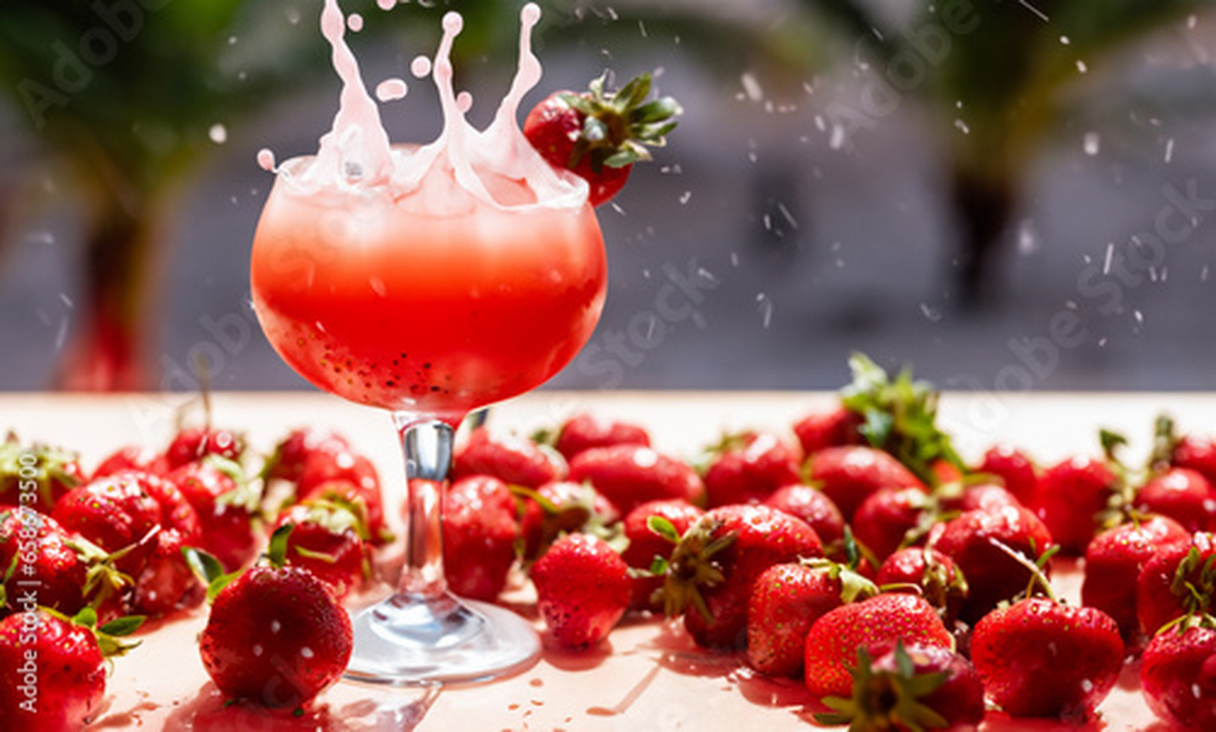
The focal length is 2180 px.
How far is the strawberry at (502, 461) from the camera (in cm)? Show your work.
Endpoints: (453, 453), (566, 464)
True size: about 3.8 cm
Size in pixels = sqrt((566 - 453)^2 + (464 - 453)^2) = 114 px
Distance from the camera = focal length * true size / size in pixels = 2180 * 3.8 / 114 = 72.7 cm
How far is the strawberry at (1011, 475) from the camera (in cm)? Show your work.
Endpoints: (984, 452), (1036, 491)
True size: about 2.2 cm
Size in pixels = sqrt((1036 - 984)^2 + (491 - 452)^2) = 65 px
Distance from the camera = focal length * true size / size in pixels = 2180 * 2.2 / 65 = 73.8 cm
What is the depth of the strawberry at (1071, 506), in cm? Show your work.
Endpoints: (1105, 461), (1061, 551)
True size: about 3.3 cm
Size in pixels = sqrt((1105 - 1061)^2 + (551 - 461)^2) = 100 px
Distance from the camera = focal length * true size / size in pixels = 2180 * 3.3 / 100 = 71.9 cm
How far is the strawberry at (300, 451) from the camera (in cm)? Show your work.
Endpoints: (264, 478), (338, 432)
True size: about 2.9 cm
Size in pixels = sqrt((338 - 264)^2 + (478 - 432)^2) = 87 px
Distance from the camera = focal length * true size / size in pixels = 2180 * 2.9 / 87 = 72.7 cm
